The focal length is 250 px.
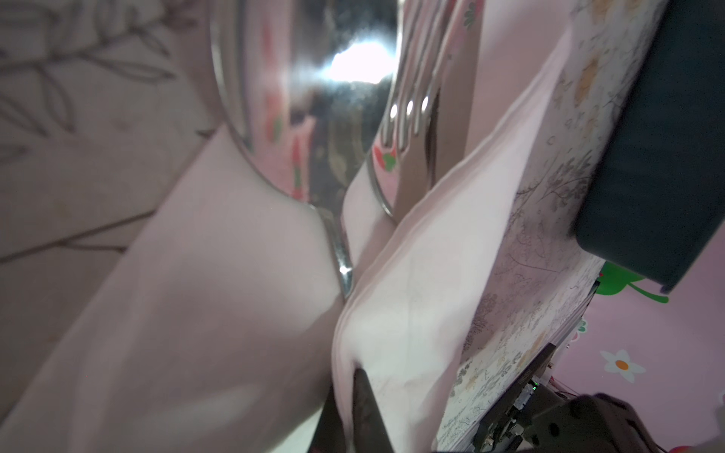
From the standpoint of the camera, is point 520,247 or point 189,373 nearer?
point 189,373

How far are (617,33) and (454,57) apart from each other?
13.1 centimetres

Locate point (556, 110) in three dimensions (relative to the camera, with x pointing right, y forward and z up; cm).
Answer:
(9.8, 12.1, 5.7)

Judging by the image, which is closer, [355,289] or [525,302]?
[355,289]

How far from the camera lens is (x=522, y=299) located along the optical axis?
214mm

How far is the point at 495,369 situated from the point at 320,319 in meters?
0.253

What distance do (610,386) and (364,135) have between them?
790 millimetres

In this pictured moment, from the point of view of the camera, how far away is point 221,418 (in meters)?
0.073

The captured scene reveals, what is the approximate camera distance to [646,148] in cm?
16.9

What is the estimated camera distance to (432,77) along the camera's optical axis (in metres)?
0.067

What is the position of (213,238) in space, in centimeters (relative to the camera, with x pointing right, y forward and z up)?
(-2.8, 5.2, 0.0)

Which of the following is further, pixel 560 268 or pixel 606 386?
pixel 606 386

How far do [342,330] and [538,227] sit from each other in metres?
0.159

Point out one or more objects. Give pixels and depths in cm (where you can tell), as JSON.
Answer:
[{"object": "dark blue bin", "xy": [659, 157]}, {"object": "napkin", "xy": [412, 275]}, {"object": "shiny spoon", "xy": [313, 98], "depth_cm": 5.3}]

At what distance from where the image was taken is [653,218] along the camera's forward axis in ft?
0.561

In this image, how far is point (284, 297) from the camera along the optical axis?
6.8 cm

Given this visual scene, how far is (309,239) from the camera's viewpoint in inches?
2.56

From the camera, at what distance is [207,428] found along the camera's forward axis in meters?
0.071
